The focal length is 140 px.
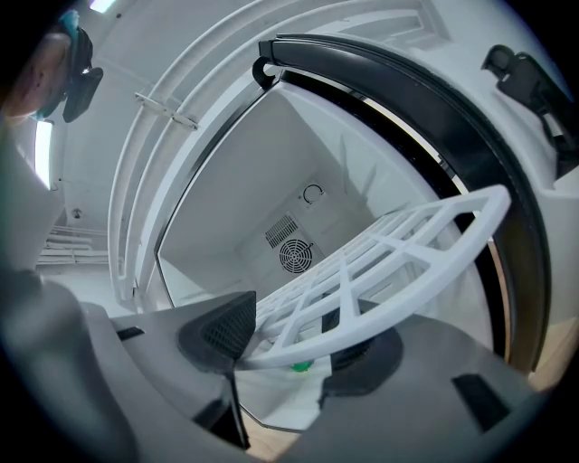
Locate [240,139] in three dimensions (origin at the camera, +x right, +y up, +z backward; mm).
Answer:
(-64, 114, -153)

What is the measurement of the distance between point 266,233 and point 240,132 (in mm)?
248

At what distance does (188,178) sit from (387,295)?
0.421m

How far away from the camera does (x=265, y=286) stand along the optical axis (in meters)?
0.351

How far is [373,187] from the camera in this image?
130 millimetres

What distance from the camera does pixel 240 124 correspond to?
0.136 metres

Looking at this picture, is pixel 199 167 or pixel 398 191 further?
pixel 199 167

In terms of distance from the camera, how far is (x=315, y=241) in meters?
0.302

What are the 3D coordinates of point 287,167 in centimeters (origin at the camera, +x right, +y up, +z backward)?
(-0.4, 11.4, -24.5)

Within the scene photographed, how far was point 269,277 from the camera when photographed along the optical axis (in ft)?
1.137

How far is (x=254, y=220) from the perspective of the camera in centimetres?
33.9

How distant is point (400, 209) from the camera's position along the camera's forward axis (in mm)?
111

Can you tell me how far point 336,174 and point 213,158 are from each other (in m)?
0.182

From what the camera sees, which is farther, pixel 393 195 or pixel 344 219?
pixel 344 219

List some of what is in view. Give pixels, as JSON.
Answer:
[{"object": "shelf", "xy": [389, 263]}]

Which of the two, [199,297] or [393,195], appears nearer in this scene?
[393,195]

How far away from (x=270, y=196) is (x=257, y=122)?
16.6cm

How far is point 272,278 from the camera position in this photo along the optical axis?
342mm
